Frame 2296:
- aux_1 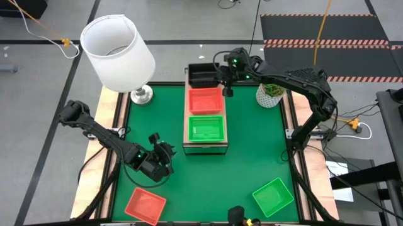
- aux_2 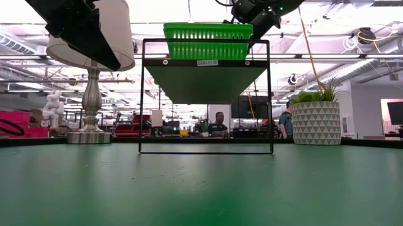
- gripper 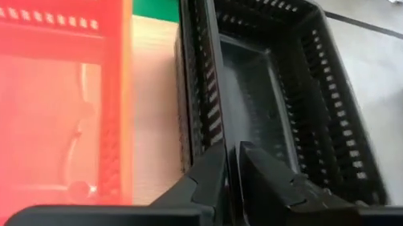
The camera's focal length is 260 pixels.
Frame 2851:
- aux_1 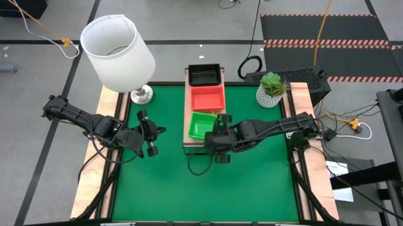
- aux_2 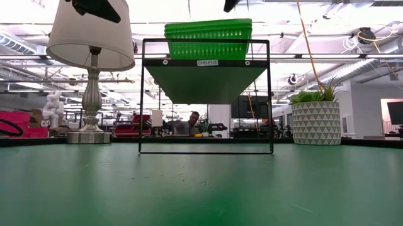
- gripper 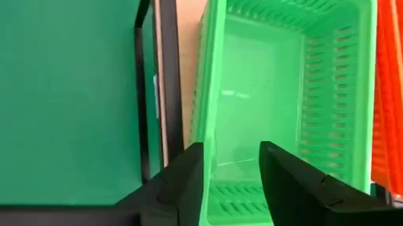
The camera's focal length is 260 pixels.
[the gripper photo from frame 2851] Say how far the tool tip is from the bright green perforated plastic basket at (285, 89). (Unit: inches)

4.9 in away.

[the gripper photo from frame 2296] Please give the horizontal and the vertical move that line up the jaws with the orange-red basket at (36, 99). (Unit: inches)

Correction is 4.8 in left and 0.1 in up.

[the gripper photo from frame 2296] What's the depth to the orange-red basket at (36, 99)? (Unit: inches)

I'd estimate 6.6 in.

